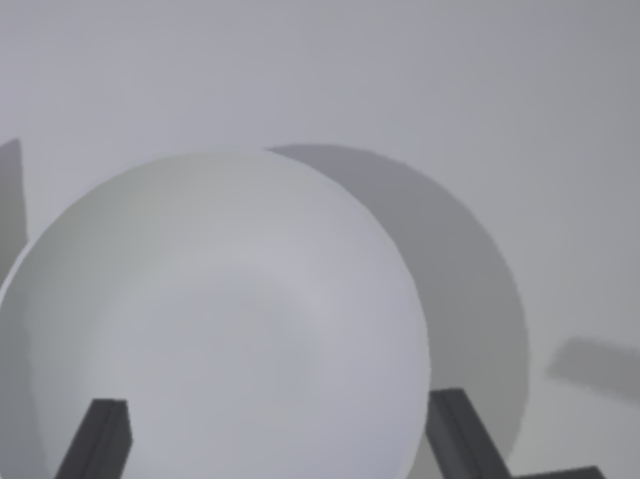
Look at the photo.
Operator: Find the depth of the bowl at x=215, y=374.
A: 0.11 m B: 0.16 m C: 0.07 m D: 0.23 m
Robot: D
Operator: Distance of the spot at x=94, y=204 from the lens?
A: 0.06 m B: 0.45 m C: 0.23 m D: 0.12 m
Robot: C
Operator: How much further from the camera does the spot at x=537, y=41 appear to be than the spot at x=332, y=227?
A: 0.04 m B: 0.08 m
Robot: A
Operator: I want to know how far the spot at x=537, y=41 is from the bowl at x=215, y=374.
A: 0.19 m B: 0.86 m C: 0.41 m D: 1.83 m
Robot: A
Operator: What's the z-distance of the spot at x=89, y=315 from the camera?
A: 0.24 m B: 0.09 m C: 0.15 m
Robot: A
Operator: what depth is the spot at x=284, y=217 at
A: 0.40 m B: 0.23 m
Robot: B
Operator: How far back from the lens is the spot at x=639, y=6?
A: 0.26 m B: 0.13 m
Robot: A
Operator: Estimate how far from the lens the spot at x=547, y=81 is.
A: 0.25 m B: 0.17 m
Robot: A
